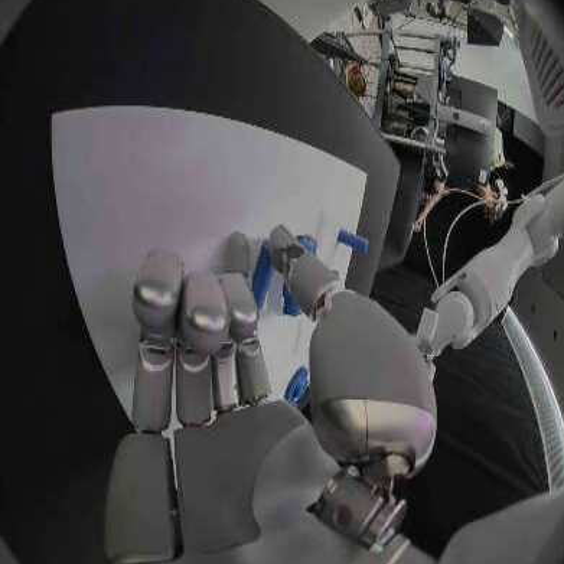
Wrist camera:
Q1. Depth difference? the point at (309, 114) vs. the point at (176, 117). Roughly is fine.
A1. That's about 3 inches.

Q2. What is the depth separation between the point at (211, 258) and the point at (387, 162), the farther of the two? Roughly is fine.
A2. 11 inches more distance.

Q3. depth from camera for the point at (401, 182)
Roughly is fine.
A3. Depth: 44 inches.

Q4. Let me check the distance from the point at (387, 162) to the point at (176, 117). Roughly is fine.
A4. Looks like 20 inches.

Q5. Could you tell me how far apart the point at (211, 258) and the point at (391, 114) really are? Roughly is fine.
A5. roughly 53 inches

Q6. the point at (106, 235) vs the point at (391, 114), which is further away
A6. I'd go with the point at (391, 114).

